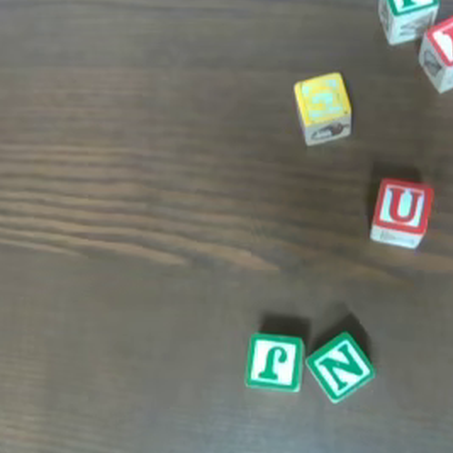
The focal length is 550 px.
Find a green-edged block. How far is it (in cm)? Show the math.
Position in the image: (340, 363)
Endpoints: (324, 345), (356, 389)
Size in the image = √((356 − 324)² + (389 − 345)²) = 54 px
Physical size ≈ 3.0 cm
Distance from the camera = focal length × physical size ÷ size in the image = 550 × 3.0 ÷ 54 = 30.6 cm
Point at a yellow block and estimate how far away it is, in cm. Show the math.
Position in the image: (321, 90)
Endpoints: (300, 105), (345, 93)
Size in the image = √((345 − 300)² + (105 − 93)²) = 47 px
Physical size ≈ 2.9 cm
Distance from the camera = focal length × physical size ÷ size in the image = 550 × 2.9 ÷ 47 = 33.9 cm
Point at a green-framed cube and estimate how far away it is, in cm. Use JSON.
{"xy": [408, 19], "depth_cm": 35.3}
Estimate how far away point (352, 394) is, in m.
0.333
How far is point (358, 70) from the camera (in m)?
0.376
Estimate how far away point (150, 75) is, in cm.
39.9
